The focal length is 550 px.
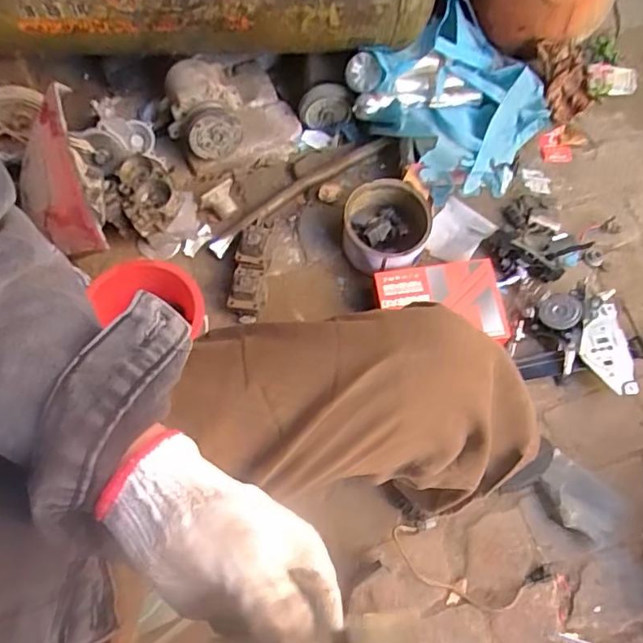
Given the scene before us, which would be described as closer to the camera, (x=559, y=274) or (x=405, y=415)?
(x=405, y=415)

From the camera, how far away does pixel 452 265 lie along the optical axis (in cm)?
98.0

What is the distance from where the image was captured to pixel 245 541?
249 millimetres

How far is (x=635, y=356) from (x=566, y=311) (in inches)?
5.54

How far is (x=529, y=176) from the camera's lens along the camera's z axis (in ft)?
3.686

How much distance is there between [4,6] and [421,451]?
0.861 metres

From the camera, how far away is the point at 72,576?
39.0 cm

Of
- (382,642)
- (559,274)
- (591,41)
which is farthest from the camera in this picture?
(591,41)

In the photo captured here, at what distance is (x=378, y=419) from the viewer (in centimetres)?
43.2

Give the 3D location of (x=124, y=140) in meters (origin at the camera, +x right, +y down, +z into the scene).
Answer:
(-0.335, -0.309, 0.986)

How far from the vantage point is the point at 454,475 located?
1.864 ft

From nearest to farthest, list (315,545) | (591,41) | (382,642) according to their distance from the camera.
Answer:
(382,642)
(315,545)
(591,41)

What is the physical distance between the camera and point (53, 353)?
324mm

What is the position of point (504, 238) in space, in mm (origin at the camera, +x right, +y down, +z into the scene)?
(338, -151, 1005)

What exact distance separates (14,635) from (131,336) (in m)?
0.205

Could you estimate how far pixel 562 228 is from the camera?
3.409 feet

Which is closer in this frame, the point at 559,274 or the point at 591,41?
the point at 559,274

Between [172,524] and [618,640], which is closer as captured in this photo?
[172,524]

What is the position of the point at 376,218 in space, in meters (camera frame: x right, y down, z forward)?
(0.103, -0.186, 1.012)

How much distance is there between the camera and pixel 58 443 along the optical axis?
0.942 ft

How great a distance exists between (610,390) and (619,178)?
0.464 meters

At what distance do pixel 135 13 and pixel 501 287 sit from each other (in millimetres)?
747

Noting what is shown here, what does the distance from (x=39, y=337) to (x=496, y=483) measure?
2.047ft
